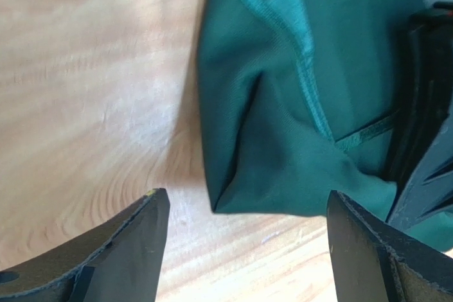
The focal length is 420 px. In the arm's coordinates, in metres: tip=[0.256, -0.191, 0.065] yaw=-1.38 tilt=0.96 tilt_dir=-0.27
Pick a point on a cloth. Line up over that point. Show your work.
Cloth: pixel (302, 43)
Going straight down, the gripper lands at: (180, 180)
Offset right in the picture ≈ 0.068 m
Offset up in the picture ≈ 0.072 m
Picture right, in the arm's axes = (cos(yaw), sin(yaw)) = (cos(-1.38), sin(-1.38)) = (0.190, -0.982)
Picture up, in the arm's axes = (-sin(yaw), cos(yaw)) = (0.982, 0.190)
Move = offset right * picture right + offset up * picture up = 0.068 * (0.190, -0.982) + 0.072 * (0.982, 0.190) = (0.084, -0.053) m
New position = tip + move = (0.256, -0.191) + (0.084, -0.053) = (0.340, -0.244) m
Distance to move = sqrt(0.084^2 + (-0.053)^2) = 0.099 m
Already lined up (within 0.02 m)? 0.099 >= 0.02, so no
